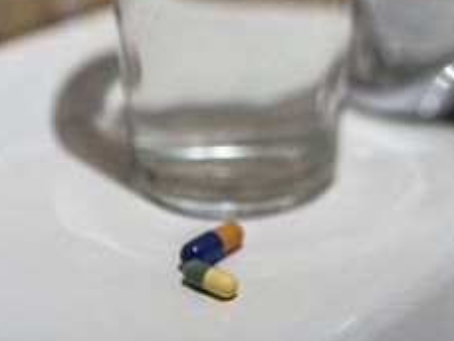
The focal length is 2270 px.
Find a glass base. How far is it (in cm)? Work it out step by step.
Position in the image: (236, 177)
Edge pixels: (135, 183), (334, 171)
Size in pixels = √((334 − 135)² + (183 − 171)²) = 199 px
Actual size ≈ 5.0 cm
Distance from the camera = focal length × actual size / size in pixels = 2270 × 5.0 / 199 = 57.0 cm
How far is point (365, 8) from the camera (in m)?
0.633
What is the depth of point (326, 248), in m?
0.557
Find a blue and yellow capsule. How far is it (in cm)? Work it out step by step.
Position in the image: (213, 242)
Edge pixels: (179, 258), (242, 230)
Size in pixels = √((242 − 179)² + (258 − 230)²) = 69 px
Actual size ≈ 1.7 cm
Distance from the camera = focal length × actual size / size in pixels = 2270 × 1.7 / 69 = 55.9 cm
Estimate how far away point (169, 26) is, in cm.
57.7
